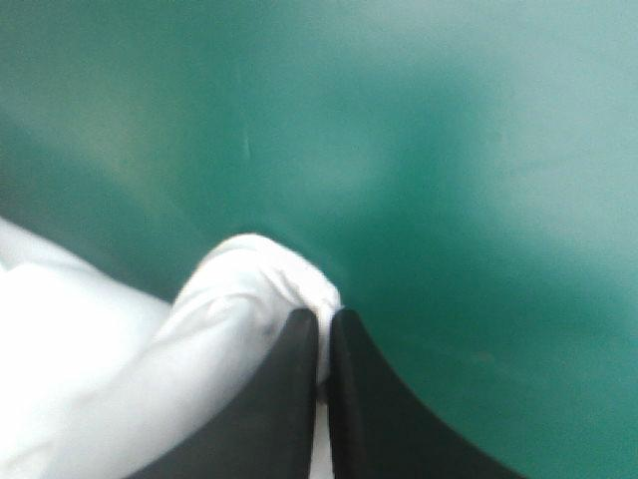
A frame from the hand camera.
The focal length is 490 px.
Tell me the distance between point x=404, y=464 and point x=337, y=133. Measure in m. 0.073 meters
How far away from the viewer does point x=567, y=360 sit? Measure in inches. 4.7 inches
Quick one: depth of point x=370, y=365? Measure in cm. 9.1 centimeters
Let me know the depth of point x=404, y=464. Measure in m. 0.062 meters
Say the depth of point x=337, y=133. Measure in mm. 115 millimeters
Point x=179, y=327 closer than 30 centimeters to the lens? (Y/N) Y
